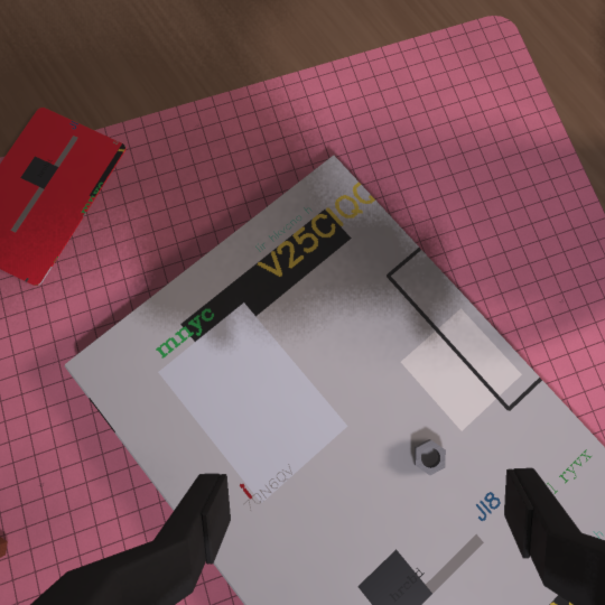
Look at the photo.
Quick one: fingertip distance to the nut near 437,464? 7.7 cm
Could you work out how far sideways the hand has to go to line up with the spot at 58,137? 16.3 cm to the left
how much sideways and how much vertical for the gripper to target the card near 39,195 16.9 cm to the left / 8.4 cm up
In the wrist camera image, what side-to-side and up-down translation aligns the tool tip with the spot at 75,548? 13.1 cm to the left / 7.1 cm down
Tell me whether the book near 342,411 is left or right of the end effector. left
